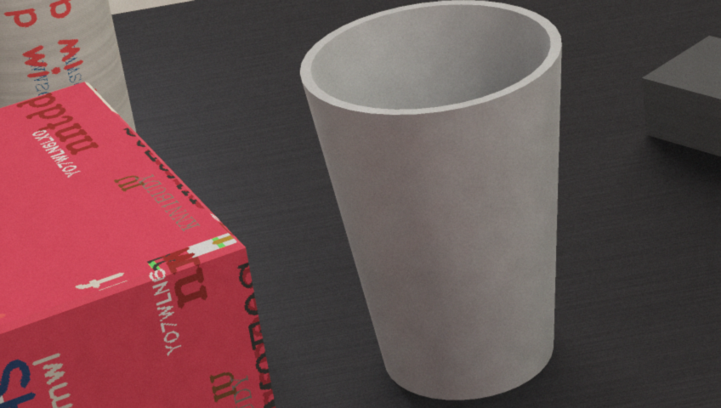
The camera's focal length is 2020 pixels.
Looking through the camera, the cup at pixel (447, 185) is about 54.4 centimetres away.
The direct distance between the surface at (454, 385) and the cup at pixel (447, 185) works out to 7.1 centimetres.
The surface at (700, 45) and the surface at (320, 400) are 21.5 centimetres apart.
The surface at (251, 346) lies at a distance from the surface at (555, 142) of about 29.2 centimetres.
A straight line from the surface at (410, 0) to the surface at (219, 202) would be 17.5 centimetres long.
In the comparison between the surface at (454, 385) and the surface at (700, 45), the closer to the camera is the surface at (454, 385).
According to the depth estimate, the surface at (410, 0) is 85.0 centimetres from the camera.
